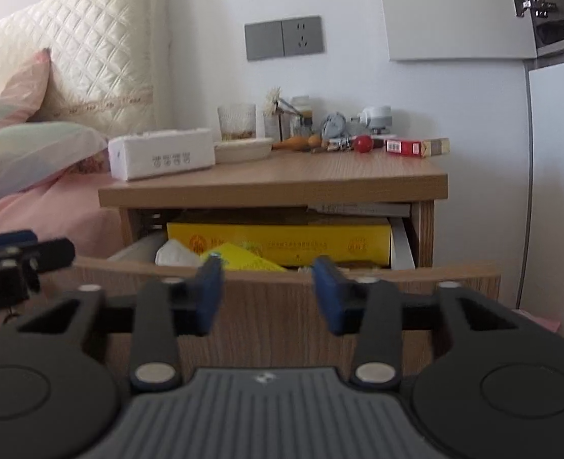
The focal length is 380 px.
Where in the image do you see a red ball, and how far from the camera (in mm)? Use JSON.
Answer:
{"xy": [363, 142], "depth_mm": 569}

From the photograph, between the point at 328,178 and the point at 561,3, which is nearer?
the point at 328,178

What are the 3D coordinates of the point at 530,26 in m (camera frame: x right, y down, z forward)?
(0.556, -0.416, 0.601)

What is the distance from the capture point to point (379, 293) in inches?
3.53

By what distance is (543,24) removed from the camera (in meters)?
0.569

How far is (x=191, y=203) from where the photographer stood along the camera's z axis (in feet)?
1.313

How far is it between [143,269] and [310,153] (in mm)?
442

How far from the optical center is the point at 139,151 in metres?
0.457

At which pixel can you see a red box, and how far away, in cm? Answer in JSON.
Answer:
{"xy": [405, 147], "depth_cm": 48.4}

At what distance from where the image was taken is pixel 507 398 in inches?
2.00

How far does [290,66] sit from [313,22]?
0.113 metres

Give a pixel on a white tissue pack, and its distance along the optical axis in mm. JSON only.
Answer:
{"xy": [162, 157], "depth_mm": 480}

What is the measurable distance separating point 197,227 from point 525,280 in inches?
30.71

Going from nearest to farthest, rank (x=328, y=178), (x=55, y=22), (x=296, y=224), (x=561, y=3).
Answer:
(x=328, y=178) → (x=296, y=224) → (x=561, y=3) → (x=55, y=22)

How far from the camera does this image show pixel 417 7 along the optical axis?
2.150 feet

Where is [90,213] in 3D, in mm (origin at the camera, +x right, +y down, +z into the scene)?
(-294, -17, 529)

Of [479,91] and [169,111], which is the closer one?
[479,91]

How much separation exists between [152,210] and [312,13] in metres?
0.555

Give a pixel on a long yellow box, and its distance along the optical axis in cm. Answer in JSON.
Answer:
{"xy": [281, 241], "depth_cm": 44.4}

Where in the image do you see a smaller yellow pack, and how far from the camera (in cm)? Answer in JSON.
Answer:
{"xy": [245, 259], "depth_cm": 36.6}

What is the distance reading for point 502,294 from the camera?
82.1cm

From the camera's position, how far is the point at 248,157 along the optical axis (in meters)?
0.590

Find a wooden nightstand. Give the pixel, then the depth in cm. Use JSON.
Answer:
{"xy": [276, 180], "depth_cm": 38.2}
